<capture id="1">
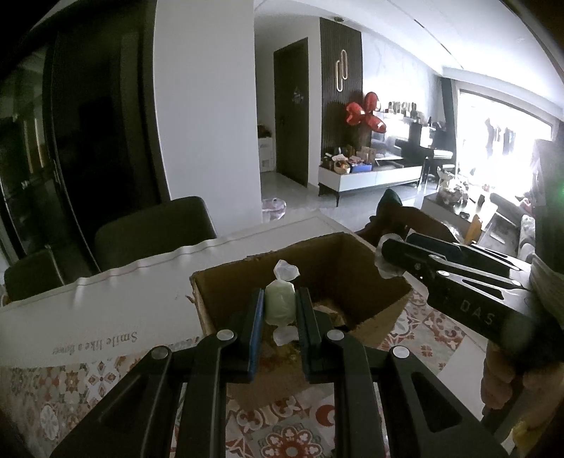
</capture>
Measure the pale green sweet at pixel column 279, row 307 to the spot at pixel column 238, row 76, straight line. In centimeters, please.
134.0 centimetres.
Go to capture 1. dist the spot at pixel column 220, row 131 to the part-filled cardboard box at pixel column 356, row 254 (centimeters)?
114.8 centimetres.
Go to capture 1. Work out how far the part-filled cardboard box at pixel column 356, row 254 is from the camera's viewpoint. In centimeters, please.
31.1 centimetres.
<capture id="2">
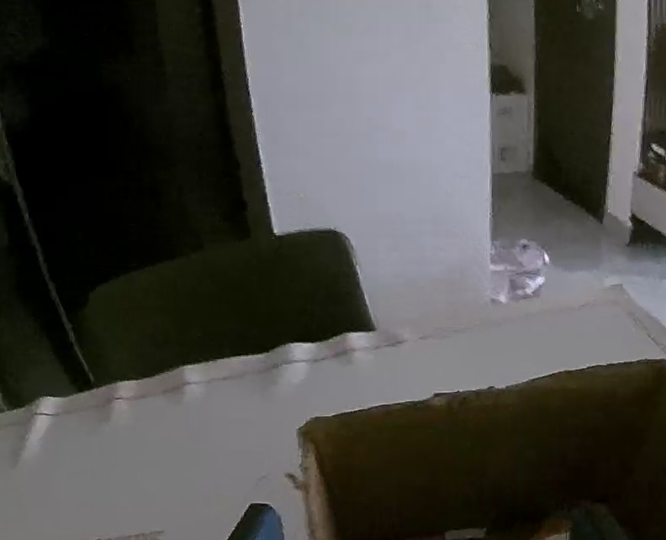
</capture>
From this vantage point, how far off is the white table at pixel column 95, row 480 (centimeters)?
47.0 centimetres.
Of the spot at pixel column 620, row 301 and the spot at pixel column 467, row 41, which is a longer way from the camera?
The spot at pixel column 467, row 41.
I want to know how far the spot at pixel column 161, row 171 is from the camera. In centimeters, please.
144.1 centimetres.
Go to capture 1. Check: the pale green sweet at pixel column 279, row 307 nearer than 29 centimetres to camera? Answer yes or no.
Yes.
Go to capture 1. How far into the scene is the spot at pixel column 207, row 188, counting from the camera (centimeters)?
127.6 centimetres.
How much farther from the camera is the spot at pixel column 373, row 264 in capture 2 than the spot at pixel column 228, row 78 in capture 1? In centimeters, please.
49.0 centimetres.
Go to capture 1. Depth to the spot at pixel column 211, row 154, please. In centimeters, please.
117.7 centimetres.
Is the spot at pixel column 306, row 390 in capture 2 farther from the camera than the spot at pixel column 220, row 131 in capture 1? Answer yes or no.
No.
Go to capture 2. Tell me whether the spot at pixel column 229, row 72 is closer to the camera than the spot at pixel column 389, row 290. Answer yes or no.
Yes.
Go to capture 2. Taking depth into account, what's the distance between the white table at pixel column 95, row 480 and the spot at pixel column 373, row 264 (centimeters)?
108.2 centimetres.
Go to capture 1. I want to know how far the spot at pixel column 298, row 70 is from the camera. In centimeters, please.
221.7 centimetres.
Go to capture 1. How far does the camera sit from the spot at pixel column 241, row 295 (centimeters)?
29.6 centimetres.
